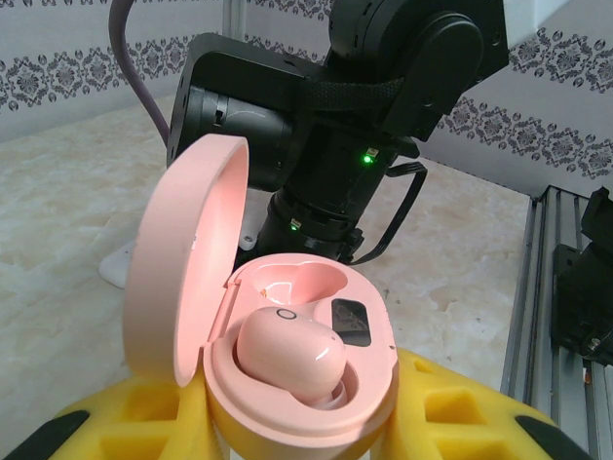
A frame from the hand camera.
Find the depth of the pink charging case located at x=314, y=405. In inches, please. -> 2.7 inches.
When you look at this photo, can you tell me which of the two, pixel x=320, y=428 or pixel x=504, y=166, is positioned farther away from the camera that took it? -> Pixel x=504, y=166.
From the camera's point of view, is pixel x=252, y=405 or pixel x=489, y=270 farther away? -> Pixel x=489, y=270.
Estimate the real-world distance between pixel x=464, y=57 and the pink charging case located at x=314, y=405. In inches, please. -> 6.3 inches.
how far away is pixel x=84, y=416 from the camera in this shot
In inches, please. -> 2.4 inches.
